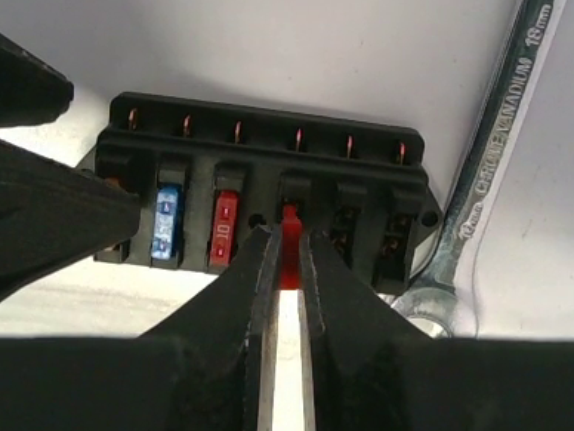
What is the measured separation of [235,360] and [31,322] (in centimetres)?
15.7

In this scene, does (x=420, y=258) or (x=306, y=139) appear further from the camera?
(x=420, y=258)

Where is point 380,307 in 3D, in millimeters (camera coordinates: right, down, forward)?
(15, 14, 93)

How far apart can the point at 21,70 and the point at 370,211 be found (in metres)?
0.100

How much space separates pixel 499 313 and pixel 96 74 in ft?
0.510

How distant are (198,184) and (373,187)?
0.156ft

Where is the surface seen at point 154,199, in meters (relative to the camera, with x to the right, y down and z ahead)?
(-0.036, -0.005, 0.157)

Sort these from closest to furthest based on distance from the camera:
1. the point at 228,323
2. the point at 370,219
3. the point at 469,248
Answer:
1. the point at 228,323
2. the point at 370,219
3. the point at 469,248

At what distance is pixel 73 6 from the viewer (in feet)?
0.549

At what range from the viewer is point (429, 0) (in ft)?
0.543

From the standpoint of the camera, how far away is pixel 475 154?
181 millimetres

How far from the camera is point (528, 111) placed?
177mm

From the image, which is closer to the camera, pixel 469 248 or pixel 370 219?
pixel 370 219

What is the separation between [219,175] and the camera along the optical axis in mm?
153

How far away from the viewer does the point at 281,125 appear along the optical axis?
16.7 cm

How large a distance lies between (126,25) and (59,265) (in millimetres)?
76

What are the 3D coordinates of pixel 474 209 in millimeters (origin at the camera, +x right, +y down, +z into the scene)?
(60, -2, 187)

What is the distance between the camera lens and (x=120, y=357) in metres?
0.039

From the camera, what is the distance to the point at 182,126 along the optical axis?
0.548ft

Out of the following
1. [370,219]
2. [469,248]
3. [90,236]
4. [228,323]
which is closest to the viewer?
[228,323]

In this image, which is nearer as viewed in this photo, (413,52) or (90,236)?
(90,236)

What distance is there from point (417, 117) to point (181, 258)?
8.3cm

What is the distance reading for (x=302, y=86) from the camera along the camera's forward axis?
17.5 centimetres
